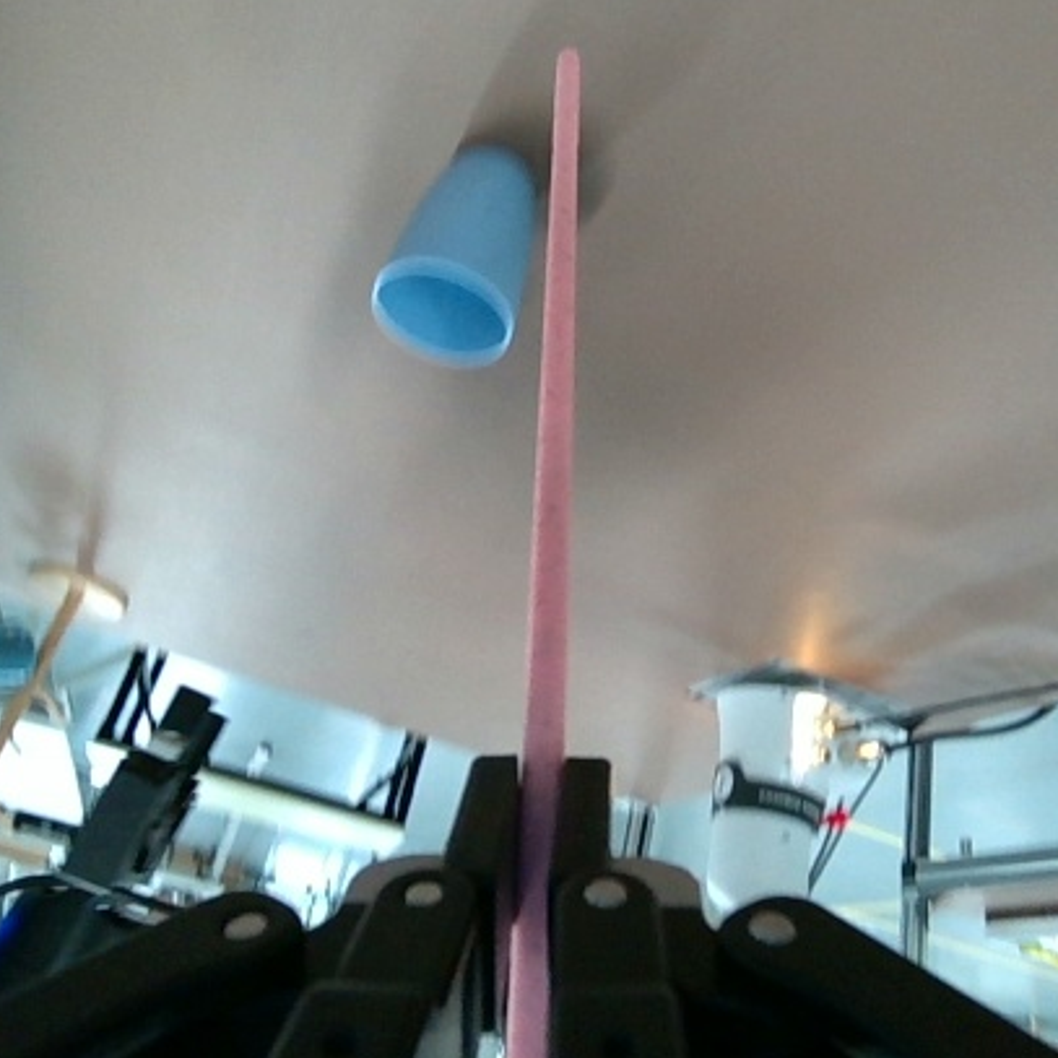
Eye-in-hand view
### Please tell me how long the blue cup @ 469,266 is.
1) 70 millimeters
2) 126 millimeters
2)

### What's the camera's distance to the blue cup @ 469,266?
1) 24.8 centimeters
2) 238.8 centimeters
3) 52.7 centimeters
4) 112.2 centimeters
3)

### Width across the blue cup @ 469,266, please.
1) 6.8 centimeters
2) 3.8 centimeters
1)

